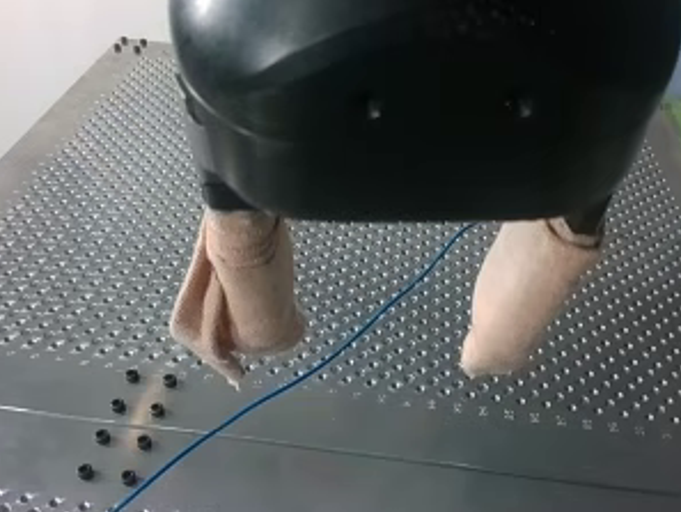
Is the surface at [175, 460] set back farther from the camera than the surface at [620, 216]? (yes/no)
no
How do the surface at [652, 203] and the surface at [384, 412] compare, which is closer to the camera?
the surface at [384, 412]
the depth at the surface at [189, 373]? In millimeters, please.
554 mm
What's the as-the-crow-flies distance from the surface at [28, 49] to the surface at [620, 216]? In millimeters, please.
1371 mm
